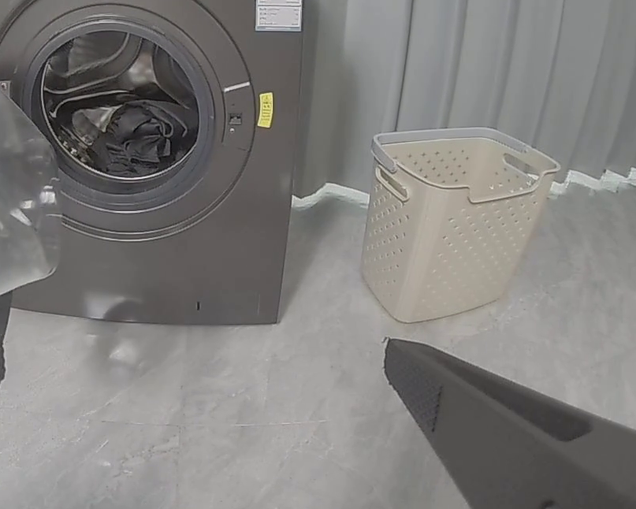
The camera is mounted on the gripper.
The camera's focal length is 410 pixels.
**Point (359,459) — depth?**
The depth is 690 millimetres.

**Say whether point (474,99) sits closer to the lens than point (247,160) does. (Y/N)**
N

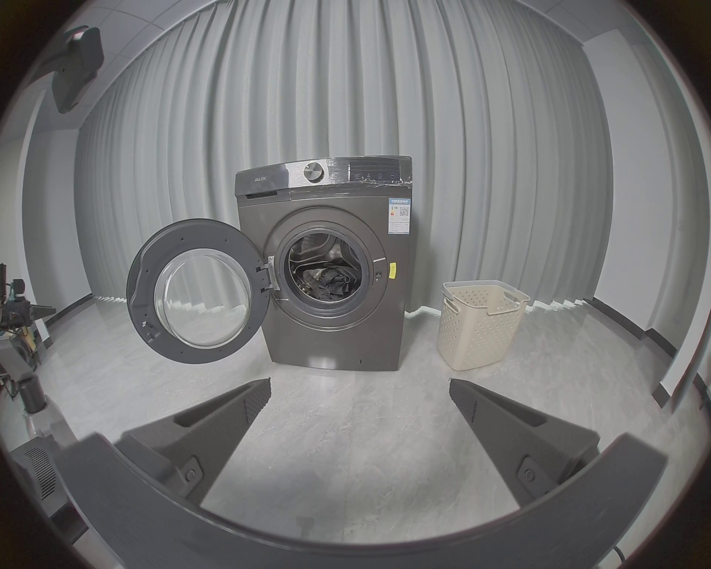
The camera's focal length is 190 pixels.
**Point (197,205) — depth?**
The depth is 1071 millimetres.

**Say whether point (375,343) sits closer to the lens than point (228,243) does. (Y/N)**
N

